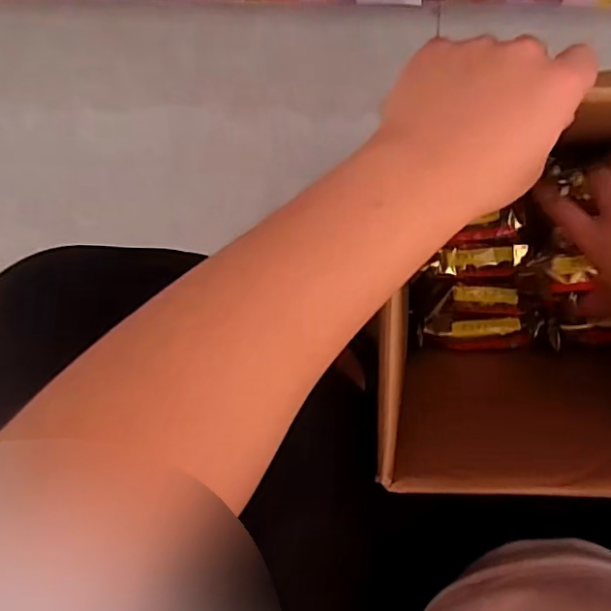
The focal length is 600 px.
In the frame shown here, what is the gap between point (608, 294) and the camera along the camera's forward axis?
0.446 m

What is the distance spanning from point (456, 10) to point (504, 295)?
1.160 ft

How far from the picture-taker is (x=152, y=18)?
0.733 m

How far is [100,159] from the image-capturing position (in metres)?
0.801

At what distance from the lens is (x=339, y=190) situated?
261 mm

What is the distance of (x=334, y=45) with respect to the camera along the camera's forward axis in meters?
0.709

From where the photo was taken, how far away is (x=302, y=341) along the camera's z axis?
25.3 centimetres

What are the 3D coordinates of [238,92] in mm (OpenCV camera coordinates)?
(-79, -267, 736)

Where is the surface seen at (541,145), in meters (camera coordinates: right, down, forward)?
(0.121, -0.082, 0.284)

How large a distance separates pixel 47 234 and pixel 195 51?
0.309 meters

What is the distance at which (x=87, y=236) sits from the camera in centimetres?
81.1

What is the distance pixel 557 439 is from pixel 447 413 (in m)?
0.090

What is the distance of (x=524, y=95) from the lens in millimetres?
267

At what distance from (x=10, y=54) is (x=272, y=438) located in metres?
0.731

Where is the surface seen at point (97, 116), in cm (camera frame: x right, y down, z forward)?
(-26.1, -24.6, 78.9)

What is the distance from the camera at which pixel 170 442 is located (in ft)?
0.901

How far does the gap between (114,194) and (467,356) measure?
494 mm

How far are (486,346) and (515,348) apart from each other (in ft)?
0.103
